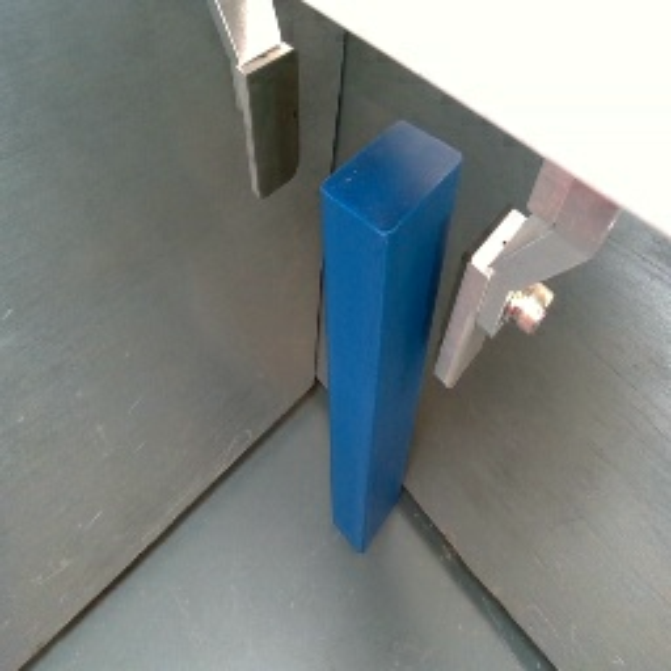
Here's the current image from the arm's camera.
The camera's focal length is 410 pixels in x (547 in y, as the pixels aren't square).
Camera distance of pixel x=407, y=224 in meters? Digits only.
0.094
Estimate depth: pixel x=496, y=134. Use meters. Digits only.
0.194
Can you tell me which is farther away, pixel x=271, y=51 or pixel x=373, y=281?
pixel x=271, y=51
